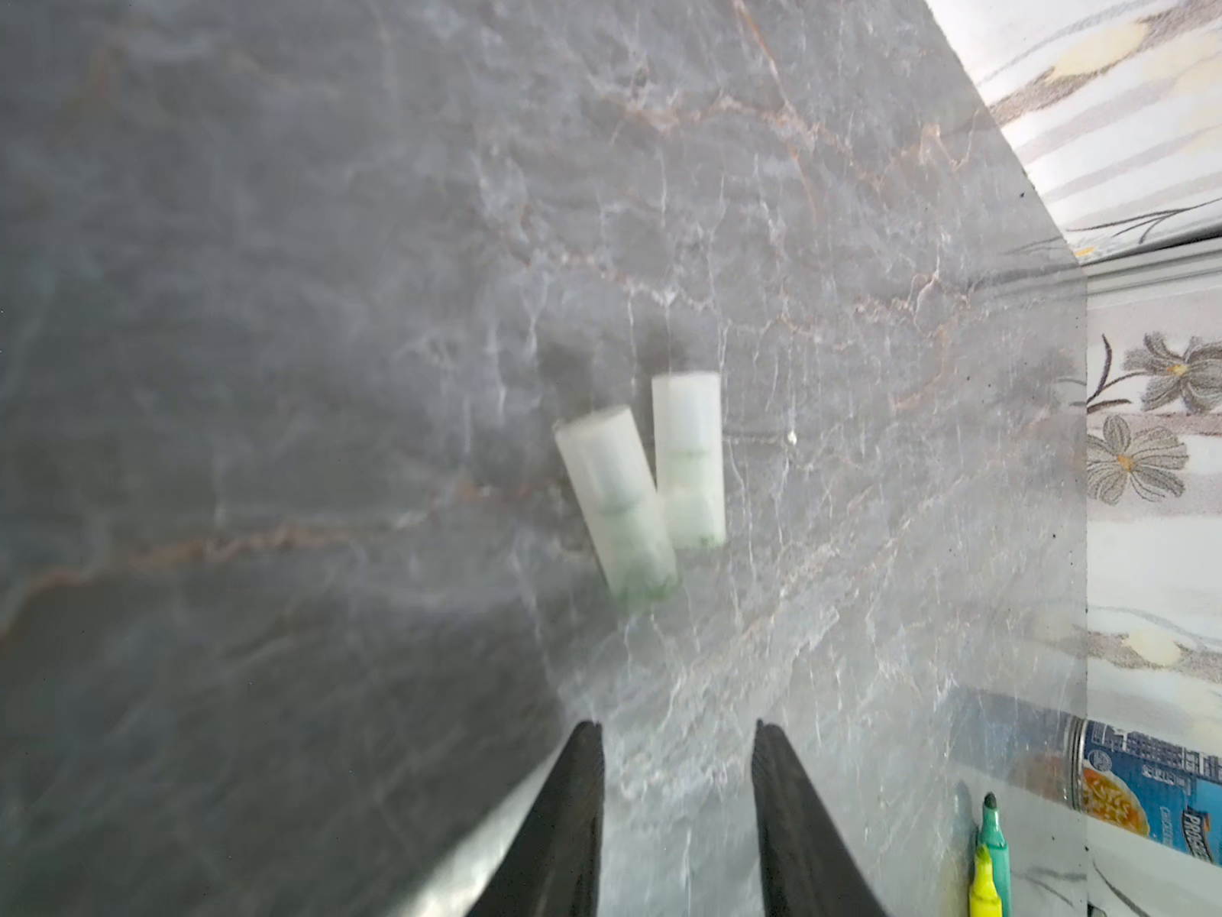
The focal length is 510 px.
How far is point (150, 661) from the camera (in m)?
0.062
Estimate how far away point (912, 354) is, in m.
0.227
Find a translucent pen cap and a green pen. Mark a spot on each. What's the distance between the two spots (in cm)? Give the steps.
Translucent pen cap: pixel (602, 450), depth ≈ 9.2 cm
Green pen: pixel (989, 835), depth ≈ 28.1 cm
Difference across the image ≈ 26.8 cm
Depth difference = 28.1 - 9.2 = 18.9 cm
Straight-line distance = sqrt(difference across the image^2 + depth difference^2) = sqrt(26.8^2 + 18.9^2) = 32.8 cm
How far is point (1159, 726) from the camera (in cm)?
59.4
